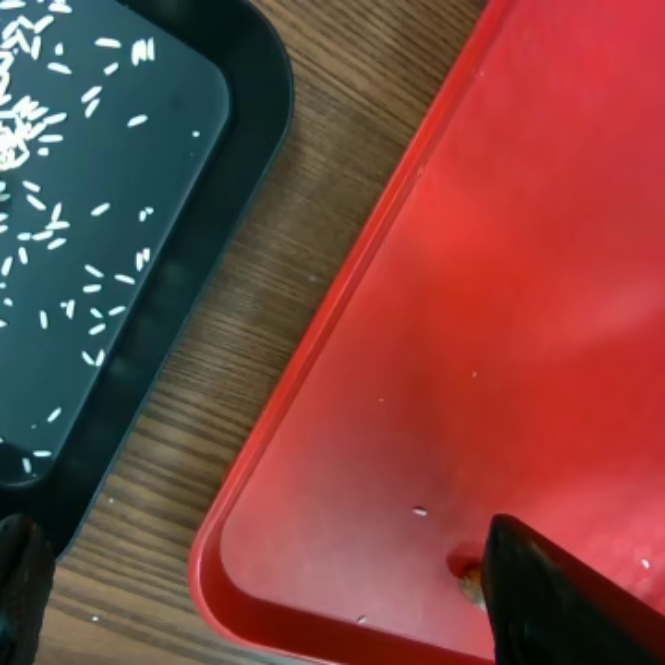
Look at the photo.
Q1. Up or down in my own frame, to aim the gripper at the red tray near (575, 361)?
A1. Down

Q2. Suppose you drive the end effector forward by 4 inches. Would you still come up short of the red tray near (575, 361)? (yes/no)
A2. Yes

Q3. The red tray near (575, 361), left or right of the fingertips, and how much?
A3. Right 5.3 inches

